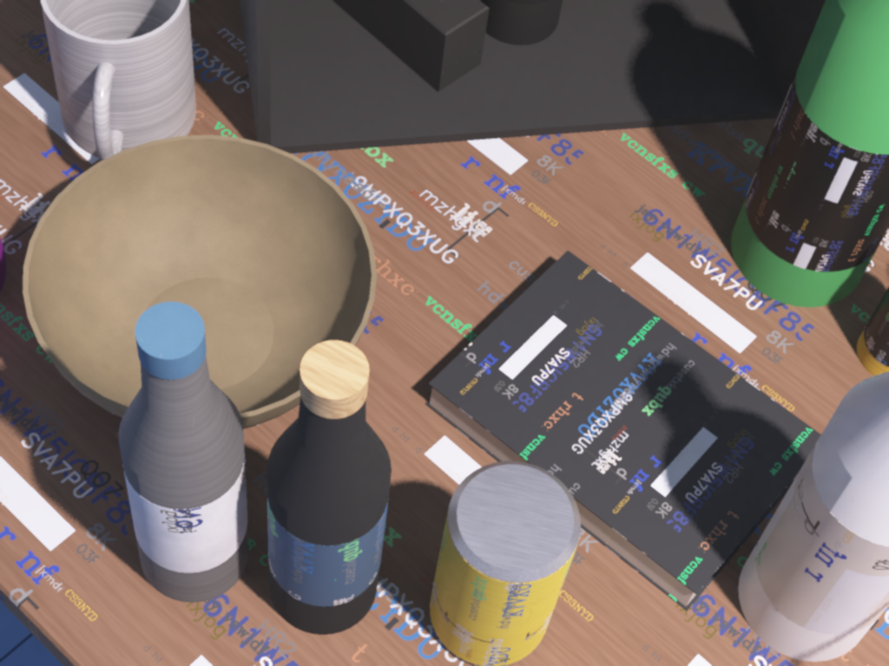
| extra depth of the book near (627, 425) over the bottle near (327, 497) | 7.3 in |
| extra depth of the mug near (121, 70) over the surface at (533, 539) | 7.1 in |
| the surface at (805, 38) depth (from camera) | 41.4 in |
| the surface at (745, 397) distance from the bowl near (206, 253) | 13.4 in |
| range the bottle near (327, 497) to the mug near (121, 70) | 13.7 in |
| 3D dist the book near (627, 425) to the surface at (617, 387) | 1.0 in |
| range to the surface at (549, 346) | 37.4 in |
